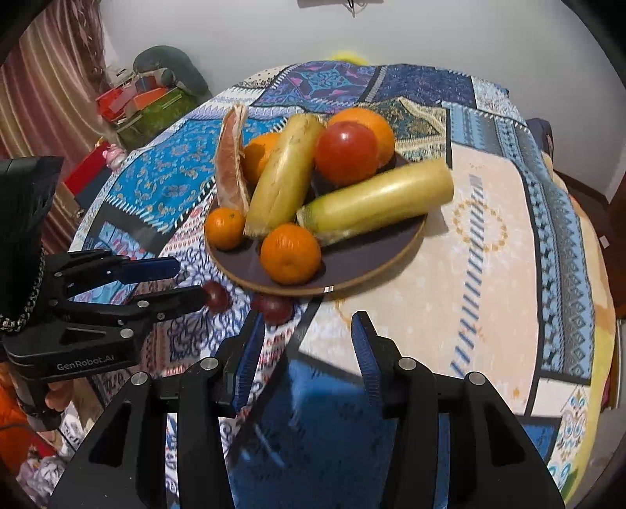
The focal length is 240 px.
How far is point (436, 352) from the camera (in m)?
0.125
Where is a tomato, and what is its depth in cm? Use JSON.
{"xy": [346, 149], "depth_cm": 14.5}
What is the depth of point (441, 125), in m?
0.267
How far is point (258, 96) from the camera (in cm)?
40.4
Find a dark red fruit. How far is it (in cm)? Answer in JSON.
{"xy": [277, 310], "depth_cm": 14.8}
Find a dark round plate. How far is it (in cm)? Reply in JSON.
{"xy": [353, 260], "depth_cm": 15.8}
